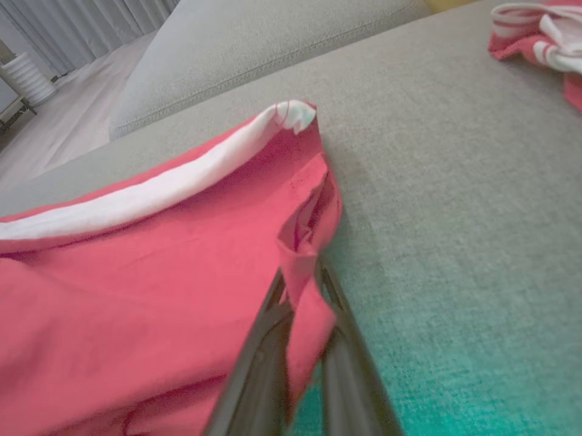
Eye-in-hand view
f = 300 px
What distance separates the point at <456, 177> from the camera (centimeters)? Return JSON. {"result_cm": 12.8}
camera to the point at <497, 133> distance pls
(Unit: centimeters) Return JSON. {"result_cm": 13.8}
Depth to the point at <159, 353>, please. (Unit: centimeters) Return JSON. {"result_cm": 9.9}
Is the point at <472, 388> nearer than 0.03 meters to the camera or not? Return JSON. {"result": false}
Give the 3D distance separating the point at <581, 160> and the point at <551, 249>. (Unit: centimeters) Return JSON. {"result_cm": 4.8}
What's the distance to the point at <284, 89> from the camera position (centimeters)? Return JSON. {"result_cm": 24.7}
